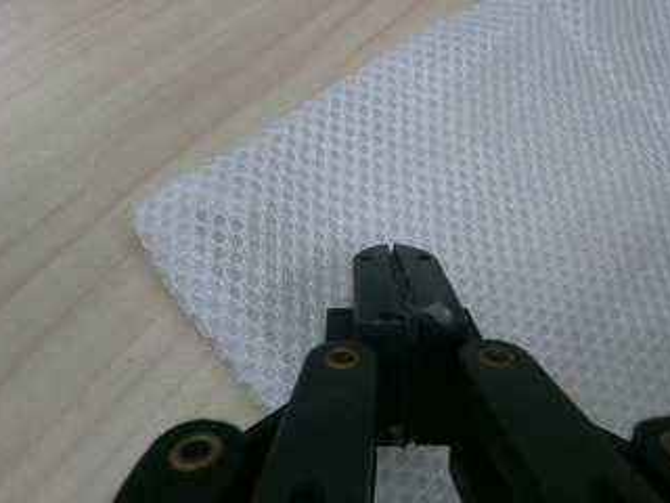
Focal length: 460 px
**Depth of the spot at pixel column 392, row 204 from the viewer?**
Approximately 14.0 centimetres.

**Depth of the spot at pixel column 388, row 258 from the viewer?**
Approximately 9.8 centimetres.

**Depth of the spot at pixel column 254, row 124 from the viewer?**
Approximately 14.4 centimetres.

**Depth of the spot at pixel column 5, row 300 from the viewer?**
Approximately 12.3 centimetres.

**Depth of the spot at pixel column 45, row 321 from the viewer?**
Approximately 12.2 centimetres.

**Depth of the spot at pixel column 447, row 103 from the viewer?**
Approximately 15.3 centimetres.

**How much is the distance from the spot at pixel column 388, row 258 to the spot at pixel column 392, row 204?**
Just about 4.5 centimetres.

